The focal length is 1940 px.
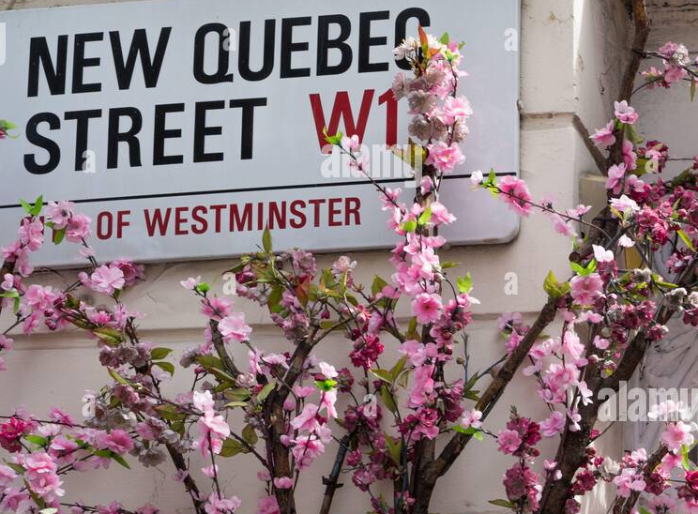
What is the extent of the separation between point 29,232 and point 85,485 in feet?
2.40

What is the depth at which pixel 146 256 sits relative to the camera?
18.3ft

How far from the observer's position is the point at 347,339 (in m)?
5.34

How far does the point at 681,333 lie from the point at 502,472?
87cm

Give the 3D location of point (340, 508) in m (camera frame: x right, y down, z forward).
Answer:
(-0.02, 0.68, 5.27)

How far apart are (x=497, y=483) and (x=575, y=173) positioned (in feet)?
2.91

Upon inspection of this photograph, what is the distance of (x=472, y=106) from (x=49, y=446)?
1484 millimetres

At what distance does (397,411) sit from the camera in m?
5.14

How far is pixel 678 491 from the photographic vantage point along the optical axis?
506 cm

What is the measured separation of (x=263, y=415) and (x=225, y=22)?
1262 millimetres

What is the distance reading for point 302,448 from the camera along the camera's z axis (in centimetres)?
502

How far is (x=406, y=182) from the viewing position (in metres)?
5.36

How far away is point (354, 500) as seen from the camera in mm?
5269

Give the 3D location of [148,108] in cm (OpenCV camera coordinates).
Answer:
(-59, -43, 568)

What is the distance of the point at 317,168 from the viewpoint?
548cm

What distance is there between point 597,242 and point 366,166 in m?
0.66

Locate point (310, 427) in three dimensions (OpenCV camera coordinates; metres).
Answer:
(-0.10, 0.44, 5.00)

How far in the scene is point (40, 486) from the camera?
5.02m
